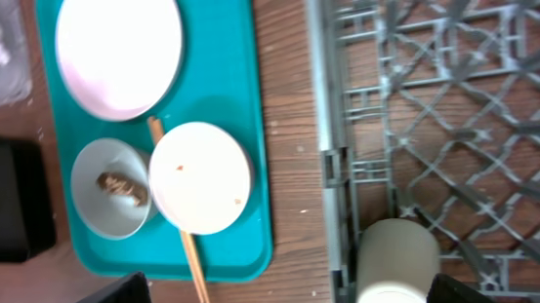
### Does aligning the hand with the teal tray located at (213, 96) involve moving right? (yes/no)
no

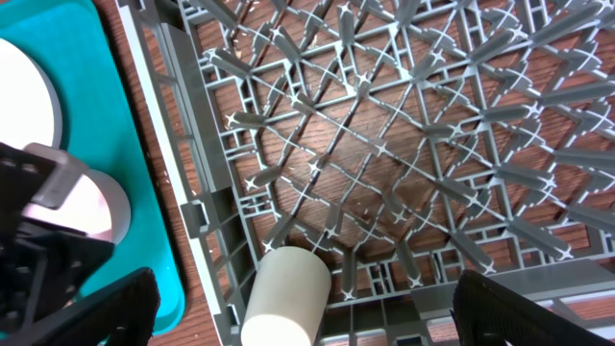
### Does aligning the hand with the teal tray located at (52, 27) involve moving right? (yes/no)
no

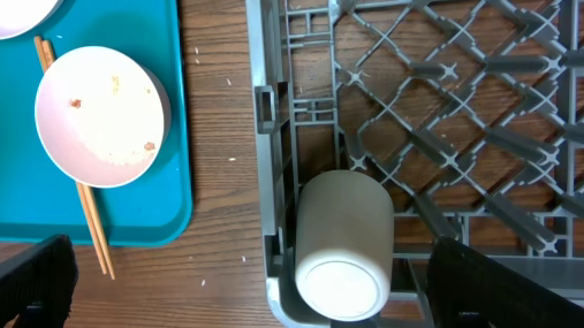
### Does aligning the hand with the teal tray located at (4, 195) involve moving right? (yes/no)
no

